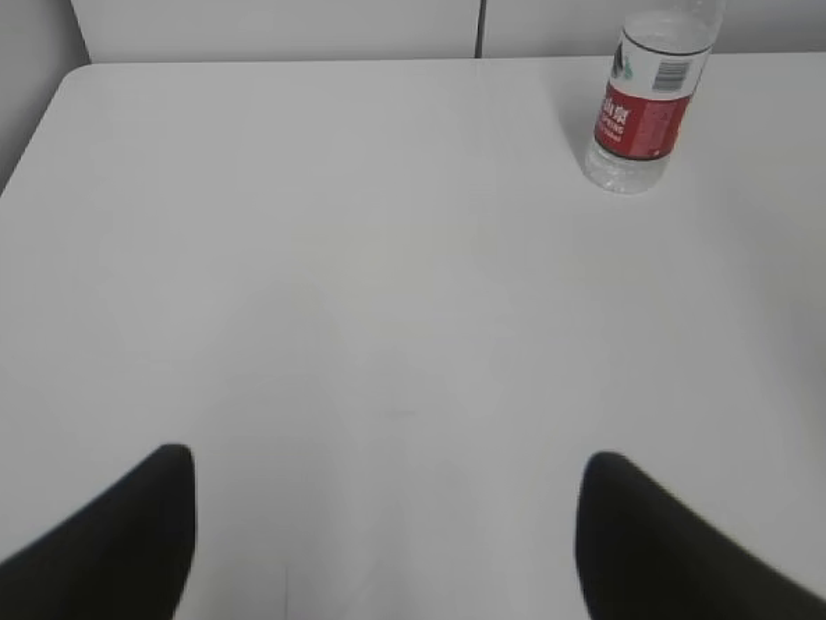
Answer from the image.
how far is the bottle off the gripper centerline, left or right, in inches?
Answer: Right by 7.3 inches.
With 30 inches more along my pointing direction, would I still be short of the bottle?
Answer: Nope.
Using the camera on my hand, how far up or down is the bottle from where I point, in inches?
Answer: Up by 2.6 inches.
